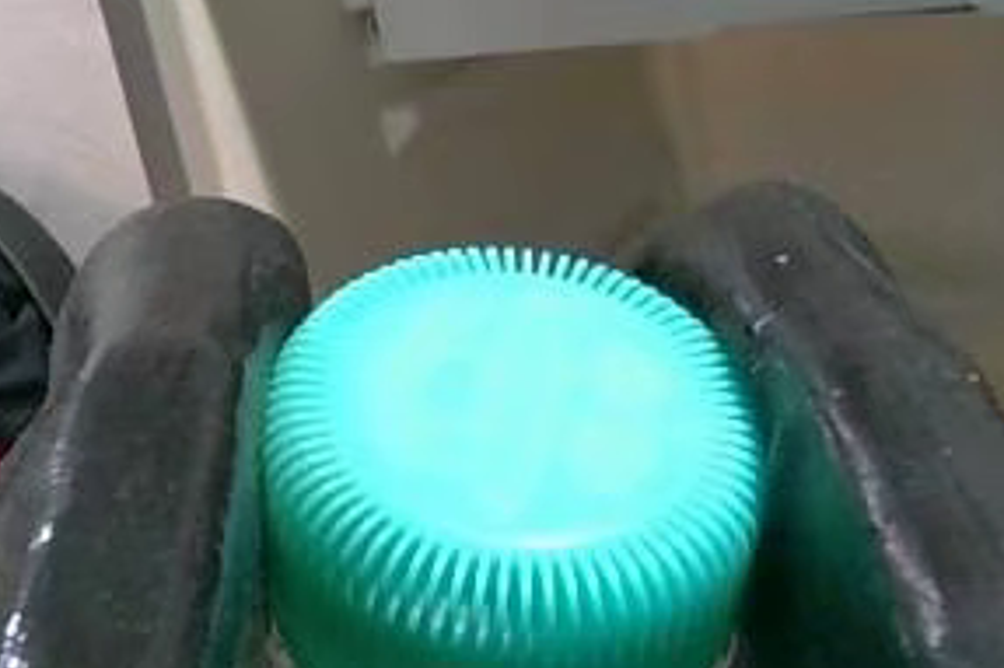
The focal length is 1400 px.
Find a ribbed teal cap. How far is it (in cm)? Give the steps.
Pixel: (512, 438)
Edges: (271, 515), (760, 515)
Apparent size = 760 - 271 = 489 px
Physical size ≈ 2.7 cm
Distance from the camera = focal length · physical size / apparent size = 1400 · 2.7 / 489 = 7.7 cm
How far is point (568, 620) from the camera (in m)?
0.071
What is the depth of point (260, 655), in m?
0.073
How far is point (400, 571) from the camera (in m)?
0.071
